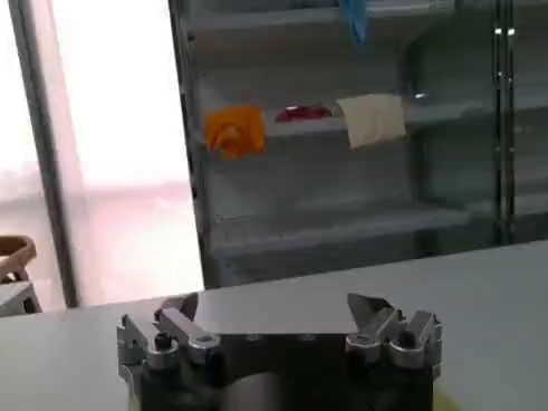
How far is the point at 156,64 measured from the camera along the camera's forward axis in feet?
5.324

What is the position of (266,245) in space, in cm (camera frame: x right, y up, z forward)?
(-2.7, -12.7, 118.2)

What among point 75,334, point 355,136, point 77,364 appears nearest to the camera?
point 77,364

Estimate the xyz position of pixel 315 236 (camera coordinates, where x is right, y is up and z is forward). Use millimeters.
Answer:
(131, -99, 1204)

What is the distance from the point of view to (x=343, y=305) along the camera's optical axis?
52.6 cm

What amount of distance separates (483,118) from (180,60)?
3.155ft

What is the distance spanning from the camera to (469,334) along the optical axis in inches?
16.69

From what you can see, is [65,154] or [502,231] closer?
[502,231]

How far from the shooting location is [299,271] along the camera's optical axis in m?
1.592

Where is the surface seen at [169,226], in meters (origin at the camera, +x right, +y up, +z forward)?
(-0.502, -0.098, 1.729)

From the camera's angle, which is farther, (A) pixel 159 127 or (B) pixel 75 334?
(A) pixel 159 127

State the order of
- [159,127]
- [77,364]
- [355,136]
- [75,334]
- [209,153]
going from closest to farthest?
[77,364], [75,334], [355,136], [209,153], [159,127]

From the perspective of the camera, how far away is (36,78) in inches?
62.01

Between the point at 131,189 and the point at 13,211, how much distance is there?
22.10 inches

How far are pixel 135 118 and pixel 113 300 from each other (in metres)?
0.885

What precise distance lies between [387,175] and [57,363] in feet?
4.810

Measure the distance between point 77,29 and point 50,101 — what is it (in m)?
0.336

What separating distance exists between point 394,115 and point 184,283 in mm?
1203

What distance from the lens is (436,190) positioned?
154.6 centimetres

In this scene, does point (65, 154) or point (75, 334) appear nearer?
point (75, 334)

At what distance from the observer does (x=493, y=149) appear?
1.194 m

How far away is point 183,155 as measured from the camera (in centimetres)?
167.7

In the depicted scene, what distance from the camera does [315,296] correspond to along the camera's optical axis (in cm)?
56.5
